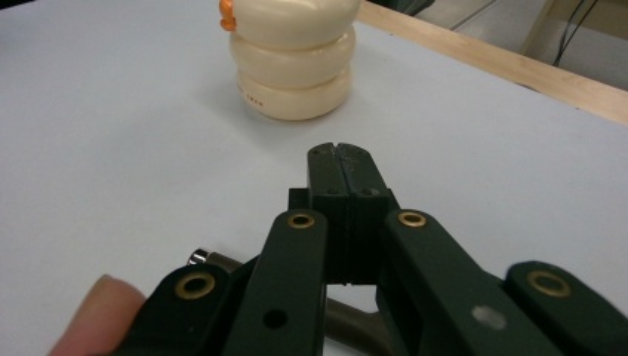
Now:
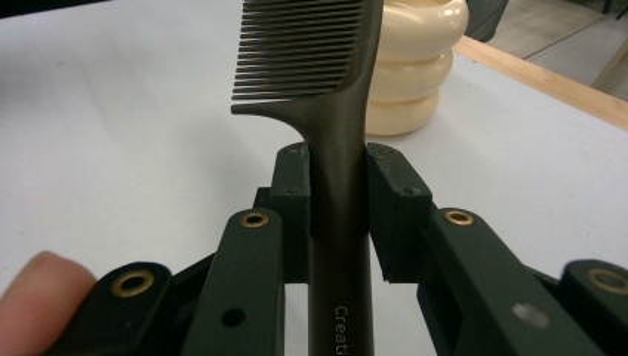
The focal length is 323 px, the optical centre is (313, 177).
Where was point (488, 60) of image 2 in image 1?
[406, 31]
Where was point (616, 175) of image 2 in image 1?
[512, 129]
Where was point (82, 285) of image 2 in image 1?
on the gripper
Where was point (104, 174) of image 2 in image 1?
[26, 192]
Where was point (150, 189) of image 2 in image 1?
[77, 200]
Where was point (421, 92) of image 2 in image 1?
[330, 74]
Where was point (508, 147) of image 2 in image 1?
[421, 115]
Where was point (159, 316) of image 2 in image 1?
on the gripper
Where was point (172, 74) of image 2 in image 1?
[91, 80]
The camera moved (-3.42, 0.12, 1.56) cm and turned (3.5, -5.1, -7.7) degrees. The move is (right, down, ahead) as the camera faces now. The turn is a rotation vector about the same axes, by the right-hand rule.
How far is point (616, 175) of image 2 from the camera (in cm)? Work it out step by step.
Match in image 1: (512, 129)
Lens distortion: small
With the camera's turn undone = (512, 129) rotated by (-3.5, 5.1, 7.7) degrees = (557, 177)
Disparity in x = 557 − 616 = -59 px
Pixels from centre = 557 − 313 = 244 px
Depth = (focal length × move right − pixels from centre × move ahead) / disparity = (323 × (-3.42) − 244 × 1.56) / (-59) = (-1104.66 − 380.64) / (-59) = -1485.3 / (-59) = 25.2 cm
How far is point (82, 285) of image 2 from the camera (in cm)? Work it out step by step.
Match in image 1: it moves with the camera, so can't triangulate
Depth by eye ≈ 5.6 cm
